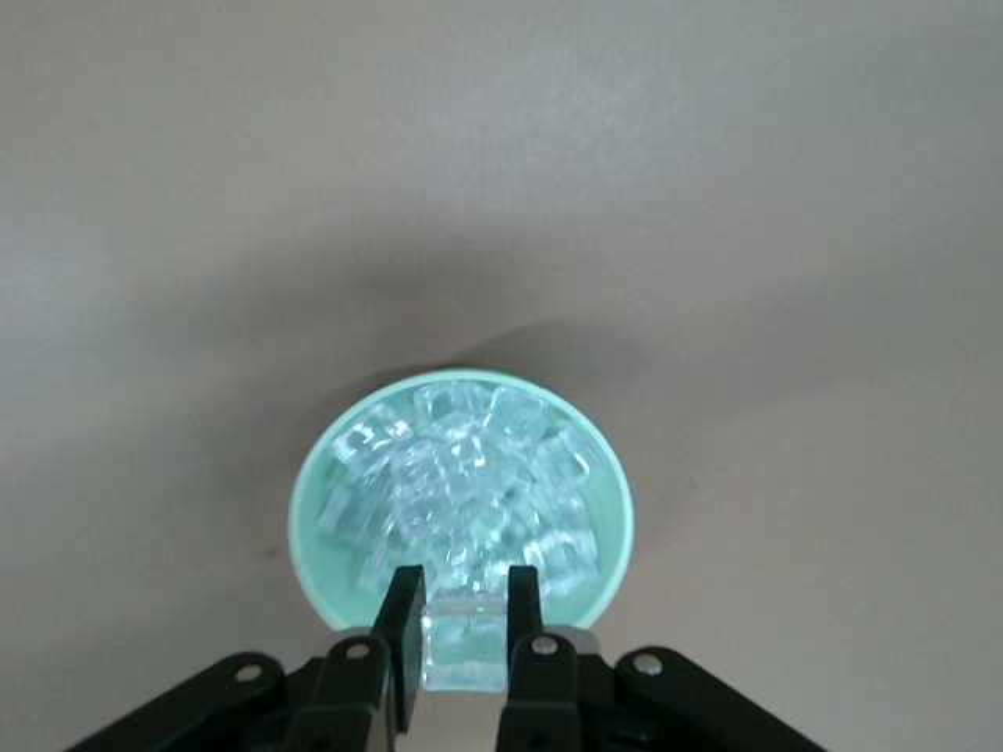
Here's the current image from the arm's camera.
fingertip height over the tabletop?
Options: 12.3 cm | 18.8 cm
12.3 cm
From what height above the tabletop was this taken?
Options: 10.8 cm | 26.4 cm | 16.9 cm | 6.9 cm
26.4 cm
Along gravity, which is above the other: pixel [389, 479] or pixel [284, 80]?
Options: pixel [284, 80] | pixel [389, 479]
pixel [389, 479]
